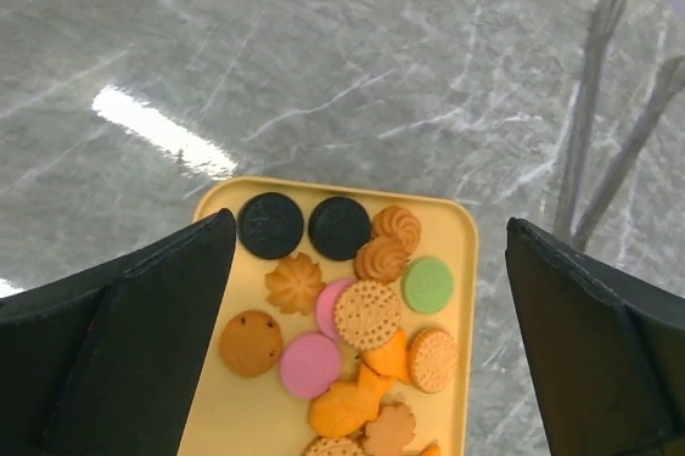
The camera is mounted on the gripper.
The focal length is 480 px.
> Sweeping right in the camera image, does the gripper travel away from or toward the orange cookie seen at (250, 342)?
away from
> Which way should the gripper move sideways to back away from the orange cookie, right or left, from the camera's view?
right
